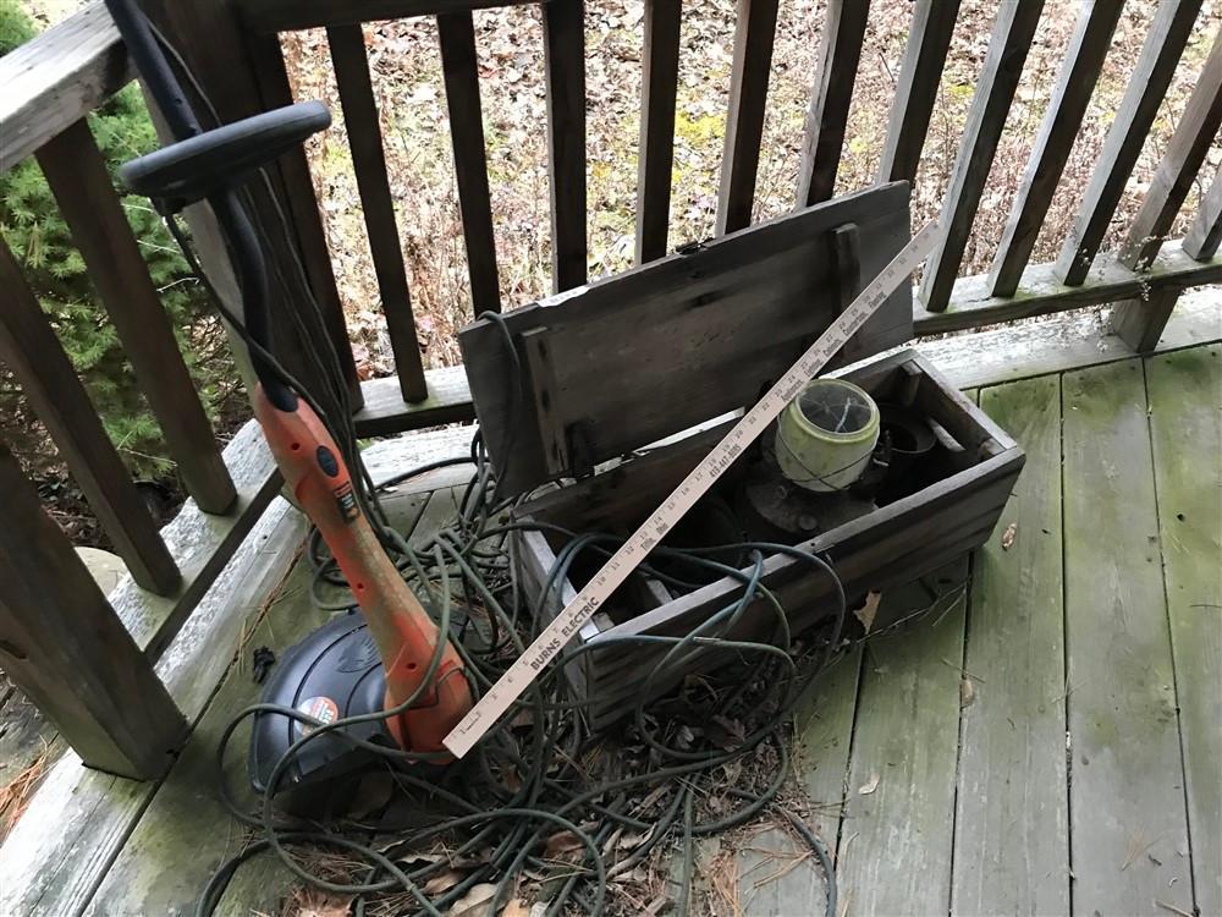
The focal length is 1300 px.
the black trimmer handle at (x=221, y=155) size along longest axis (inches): 8.0
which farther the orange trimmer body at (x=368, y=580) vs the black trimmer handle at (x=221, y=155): orange trimmer body
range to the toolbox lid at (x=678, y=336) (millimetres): 1886
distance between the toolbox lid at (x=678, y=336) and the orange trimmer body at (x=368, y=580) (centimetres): 58.9
